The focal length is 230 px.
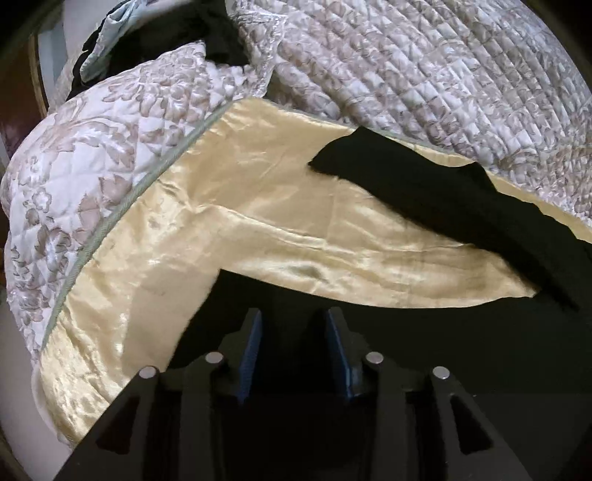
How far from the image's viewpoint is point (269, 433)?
3.60 inches

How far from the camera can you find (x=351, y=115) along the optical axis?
32.1cm

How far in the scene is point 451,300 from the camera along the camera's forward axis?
0.456 feet

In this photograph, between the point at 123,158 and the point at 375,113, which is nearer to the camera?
the point at 123,158

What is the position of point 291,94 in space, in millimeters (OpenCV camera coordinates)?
(-1, -274, 320)

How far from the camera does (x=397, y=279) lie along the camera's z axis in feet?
0.518

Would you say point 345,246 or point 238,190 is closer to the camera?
point 345,246

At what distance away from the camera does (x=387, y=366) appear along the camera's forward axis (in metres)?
0.070

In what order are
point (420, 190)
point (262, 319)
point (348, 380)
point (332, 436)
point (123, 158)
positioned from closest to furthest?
point (348, 380), point (332, 436), point (262, 319), point (123, 158), point (420, 190)

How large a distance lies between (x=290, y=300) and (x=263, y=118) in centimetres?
26.8

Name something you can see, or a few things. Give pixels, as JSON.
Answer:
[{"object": "quilted floral cover", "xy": [425, 73]}]

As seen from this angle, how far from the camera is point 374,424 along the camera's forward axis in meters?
0.046

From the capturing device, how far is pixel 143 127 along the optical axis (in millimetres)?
172

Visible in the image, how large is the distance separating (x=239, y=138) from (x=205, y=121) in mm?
54

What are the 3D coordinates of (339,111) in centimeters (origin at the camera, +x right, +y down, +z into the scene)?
(7.9, -24.1, 32.3)

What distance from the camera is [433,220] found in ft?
0.621

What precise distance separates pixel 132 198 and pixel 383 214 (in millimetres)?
237

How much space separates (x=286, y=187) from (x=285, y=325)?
0.442 ft
